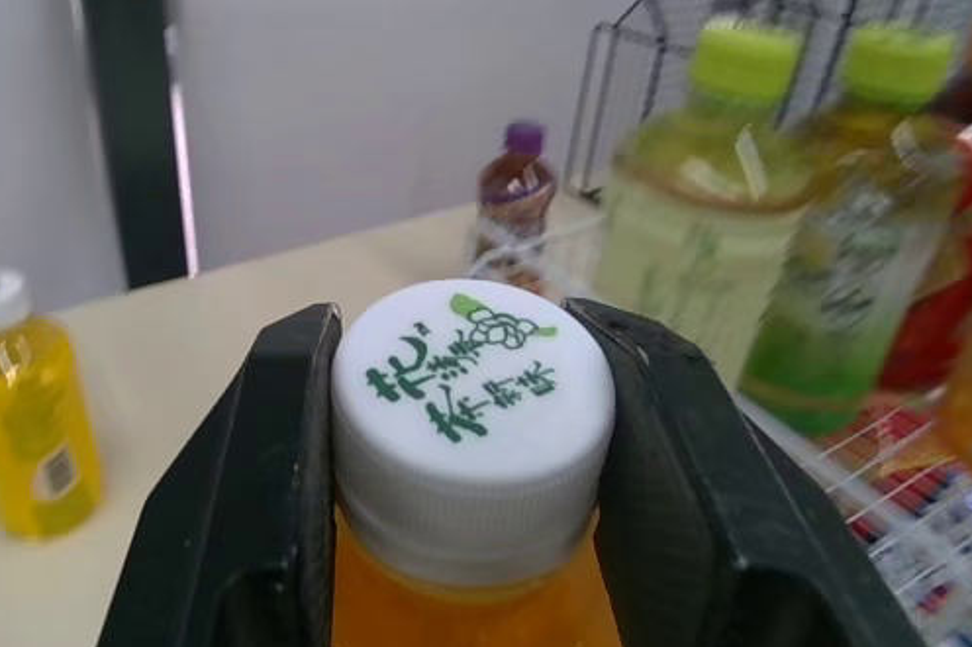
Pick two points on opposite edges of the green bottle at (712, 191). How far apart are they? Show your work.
True size ≈ 5.7 cm
Edge pixels: (618, 156), (798, 224)
Size in the image = √((798 − 618)² + (224 − 156)²) = 192 px
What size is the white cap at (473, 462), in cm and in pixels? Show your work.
True size ≈ 3.4 cm
Edge pixels: (473, 281), (473, 585)
Size in the image = 585 − 281 = 304 px
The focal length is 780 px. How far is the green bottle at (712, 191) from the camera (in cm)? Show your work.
Depth = focal length × true size / size in the image = 780 × 5.7 / 192 = 23.2 cm
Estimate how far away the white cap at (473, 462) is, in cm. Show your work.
Depth = focal length × true size / size in the image = 780 × 3.4 / 304 = 8.7 cm
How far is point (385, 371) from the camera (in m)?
0.083
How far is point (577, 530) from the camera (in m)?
0.080
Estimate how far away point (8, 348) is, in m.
0.373
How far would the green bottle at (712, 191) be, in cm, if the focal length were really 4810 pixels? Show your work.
Depth = focal length × true size / size in the image = 4810 × 5.7 / 192 = 142.8 cm
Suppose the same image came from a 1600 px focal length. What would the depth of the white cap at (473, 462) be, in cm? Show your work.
Depth = focal length × true size / size in the image = 1600 × 3.4 / 304 = 17.9 cm
